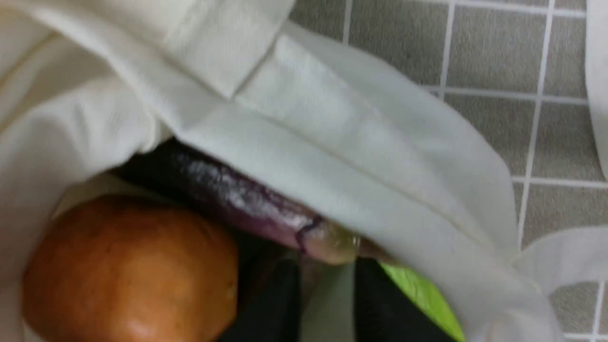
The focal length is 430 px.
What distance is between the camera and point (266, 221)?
0.13 meters

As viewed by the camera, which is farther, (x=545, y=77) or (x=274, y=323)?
(x=545, y=77)

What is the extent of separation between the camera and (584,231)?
22.3 centimetres

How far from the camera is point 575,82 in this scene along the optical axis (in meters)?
0.21

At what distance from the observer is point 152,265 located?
0.13m

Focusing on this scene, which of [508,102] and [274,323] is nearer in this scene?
[274,323]

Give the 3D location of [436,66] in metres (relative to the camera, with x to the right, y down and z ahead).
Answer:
(0.063, -0.052, 0.207)

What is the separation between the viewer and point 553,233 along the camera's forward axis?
22.2 cm

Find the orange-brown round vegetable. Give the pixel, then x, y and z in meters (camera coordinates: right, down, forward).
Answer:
(128, 265), at (-0.052, 0.027, 0.127)

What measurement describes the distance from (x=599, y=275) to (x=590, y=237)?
22 millimetres

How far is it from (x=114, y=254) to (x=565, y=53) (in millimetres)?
219

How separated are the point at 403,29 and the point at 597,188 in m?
0.13

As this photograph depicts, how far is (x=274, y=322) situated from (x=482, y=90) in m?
0.17

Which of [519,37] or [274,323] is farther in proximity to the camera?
[519,37]

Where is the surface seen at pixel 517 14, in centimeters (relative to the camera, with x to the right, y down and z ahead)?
(10.2, -7.7, 20.8)

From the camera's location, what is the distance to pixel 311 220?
0.420ft

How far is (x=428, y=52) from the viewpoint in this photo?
8.10 inches

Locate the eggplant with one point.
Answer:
(228,194)

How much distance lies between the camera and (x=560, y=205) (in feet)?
0.72
